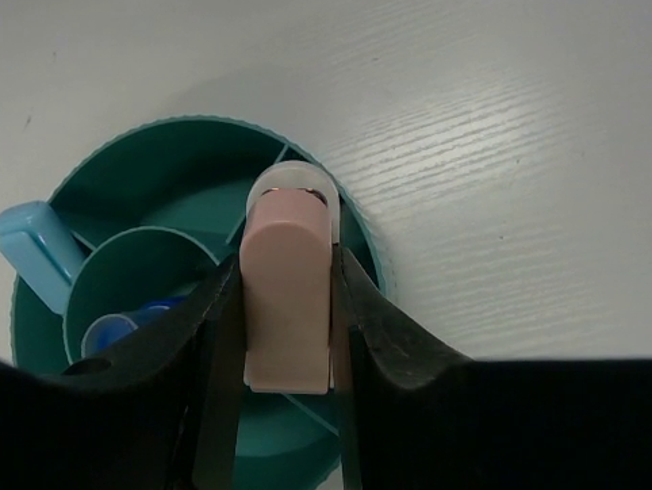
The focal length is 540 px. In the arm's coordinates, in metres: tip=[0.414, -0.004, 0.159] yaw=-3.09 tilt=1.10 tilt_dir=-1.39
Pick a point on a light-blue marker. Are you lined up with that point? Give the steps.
Light-blue marker: pixel (35, 248)
Spot straight below the gripper: (289, 261)
Offset right in the image: about -0.102 m
Offset up in the image: about 0.009 m
Image right, in the arm's axes = (cos(yaw), sin(yaw)) = (cos(-3.09), sin(-3.09)) = (-0.999, -0.052)
Image up, in the arm's axes = (-sin(yaw), cos(yaw)) = (0.052, -0.999)
Move = offset right * image right + offset up * image up = -0.102 * (-0.999, -0.052) + 0.009 * (0.052, -0.999) = (0.102, -0.004) m
Goal = tip + move = (0.414, -0.004) + (0.102, -0.004) = (0.516, -0.008) m
Length of the move = sqrt(0.102^2 + (-0.004)^2) = 0.102 m
Lined up (within 0.02 m)? 0.102 >= 0.02, so no
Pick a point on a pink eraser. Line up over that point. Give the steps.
Pink eraser: pixel (290, 295)
Spot straight below the gripper: (289, 261)
Offset right in the image: about 0.004 m
Offset up in the image: about -0.009 m
Image right, in the arm's axes = (cos(yaw), sin(yaw)) = (cos(-3.09), sin(-3.09)) = (-0.999, -0.052)
Image up, in the arm's axes = (-sin(yaw), cos(yaw)) = (0.052, -0.999)
Move = offset right * image right + offset up * image up = 0.004 * (-0.999, -0.052) + (-0.009) * (0.052, -0.999) = (-0.004, 0.009) m
Goal = tip + move = (0.414, -0.004) + (-0.004, 0.009) = (0.410, 0.005) m
Length of the move = sqrt((-0.004)^2 + 0.009^2) = 0.010 m
Lined up before the move (within 0.02 m)? 0.010 < 0.02, so yes
